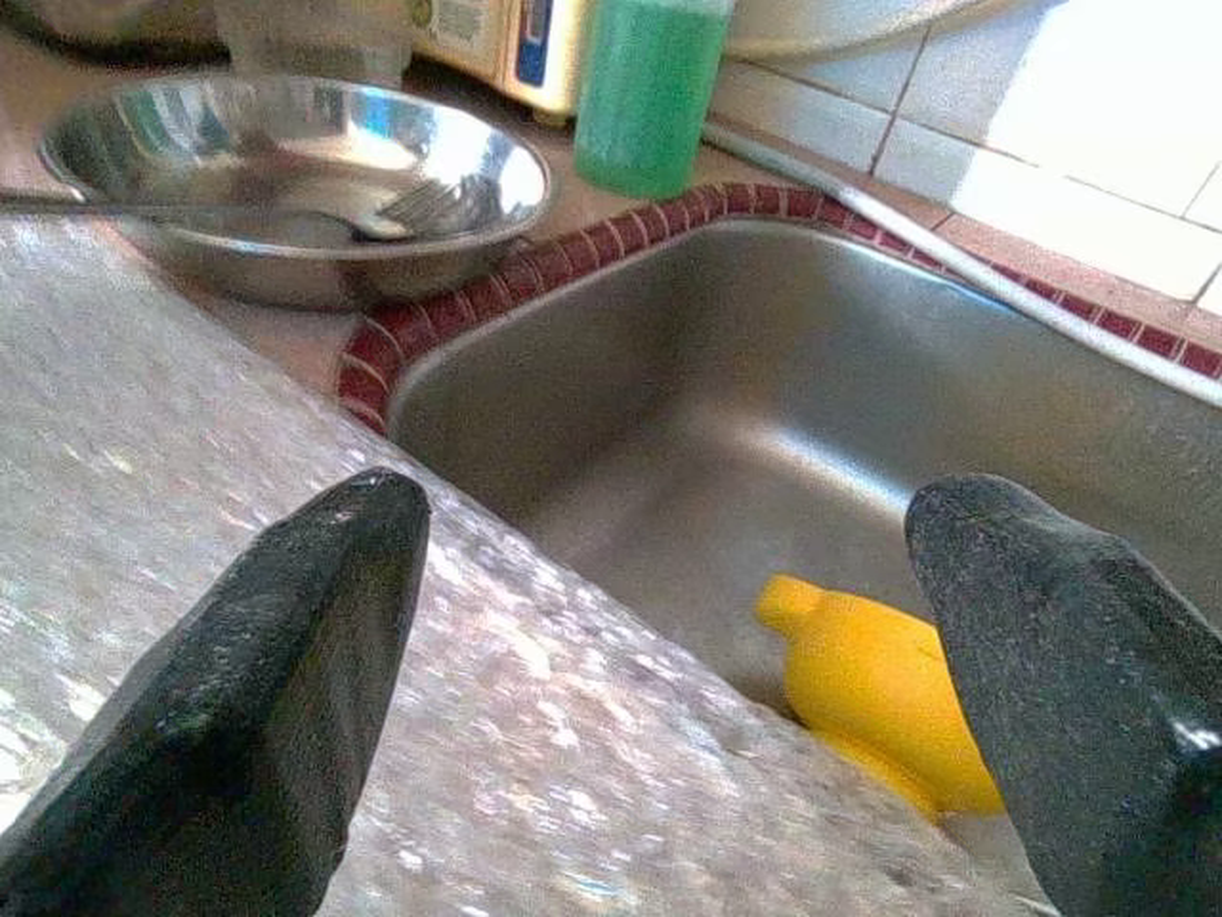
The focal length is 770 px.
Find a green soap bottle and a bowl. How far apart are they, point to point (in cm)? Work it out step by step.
Green soap bottle: pixel (655, 48), depth ≈ 33.0 cm
Bowl: pixel (291, 142), depth ≈ 30.9 cm
Difference across the image ≈ 15.7 cm
Depth difference = 33.0 − 30.9 = 2.1 cm
Straight-line distance = √(difference across the image² + depth difference²) = √(15.7² + 2.1²) = 15.8 cm
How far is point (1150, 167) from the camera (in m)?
0.397
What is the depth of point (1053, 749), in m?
0.072
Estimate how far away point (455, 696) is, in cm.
12.7
